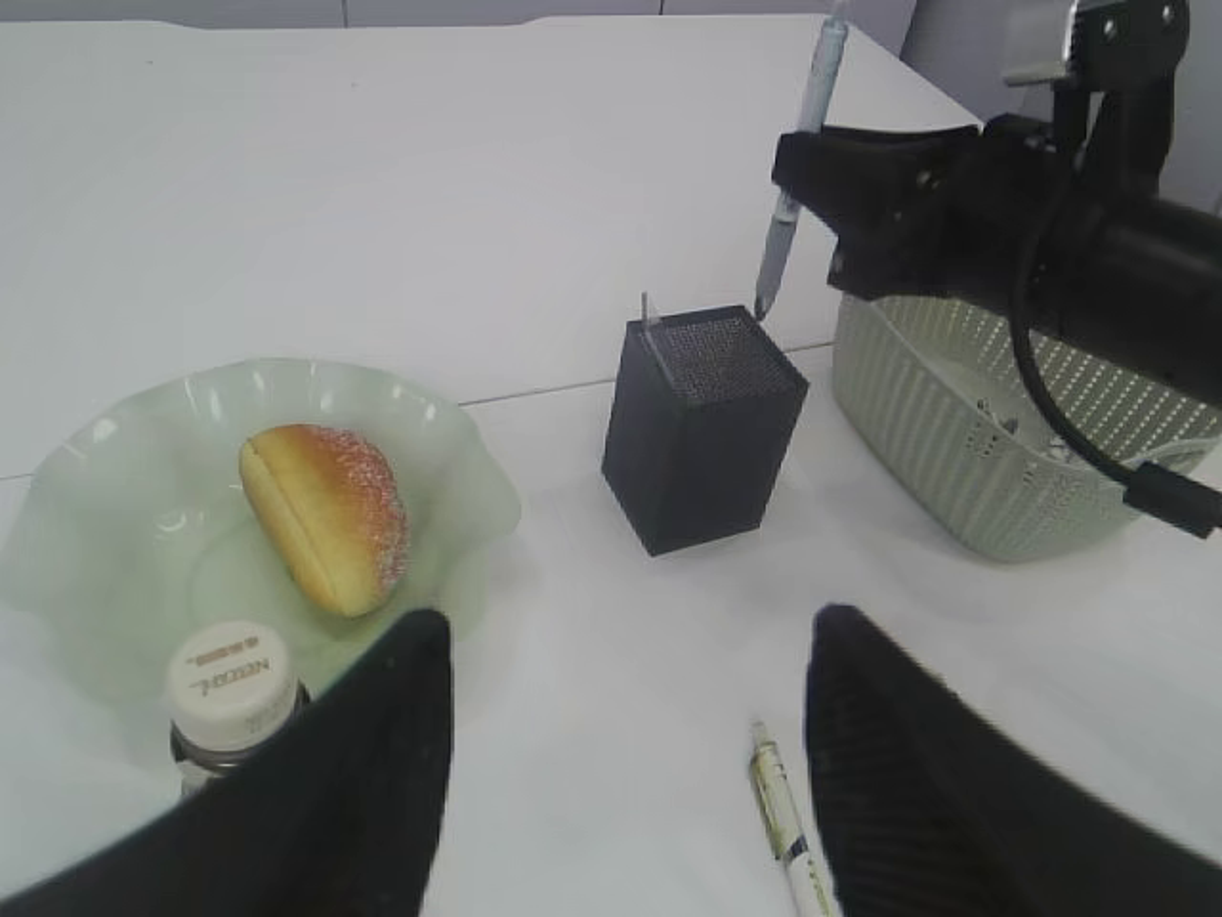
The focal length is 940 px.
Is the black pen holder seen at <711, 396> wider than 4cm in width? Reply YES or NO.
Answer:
YES
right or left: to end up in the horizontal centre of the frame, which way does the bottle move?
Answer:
right
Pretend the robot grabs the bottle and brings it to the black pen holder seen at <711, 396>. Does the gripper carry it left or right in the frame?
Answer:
right
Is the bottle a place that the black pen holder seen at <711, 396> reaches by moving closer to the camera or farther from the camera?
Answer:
closer
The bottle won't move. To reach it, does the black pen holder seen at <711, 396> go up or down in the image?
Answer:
down
